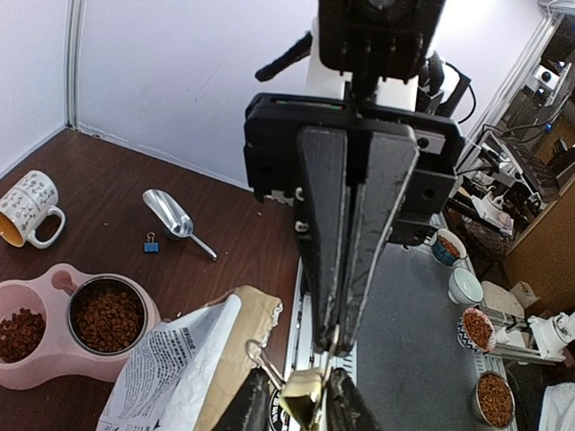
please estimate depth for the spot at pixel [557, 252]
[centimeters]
~187.1 cm
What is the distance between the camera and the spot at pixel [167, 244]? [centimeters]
~52.7 cm
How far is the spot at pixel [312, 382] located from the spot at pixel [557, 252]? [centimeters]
~283.2 cm
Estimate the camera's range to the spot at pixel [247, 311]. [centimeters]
~21.3 cm
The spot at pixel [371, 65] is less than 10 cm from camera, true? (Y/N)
Y
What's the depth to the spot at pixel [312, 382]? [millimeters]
~80 mm
